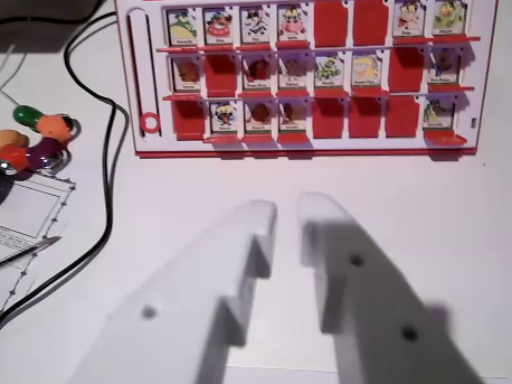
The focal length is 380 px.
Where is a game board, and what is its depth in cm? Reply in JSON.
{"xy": [319, 33], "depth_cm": 32.2}
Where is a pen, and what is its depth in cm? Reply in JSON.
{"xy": [1, 262], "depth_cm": 33.4}
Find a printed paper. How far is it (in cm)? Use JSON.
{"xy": [17, 223], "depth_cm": 35.3}
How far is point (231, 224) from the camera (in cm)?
9.0
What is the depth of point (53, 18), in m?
0.48
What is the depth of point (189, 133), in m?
0.35
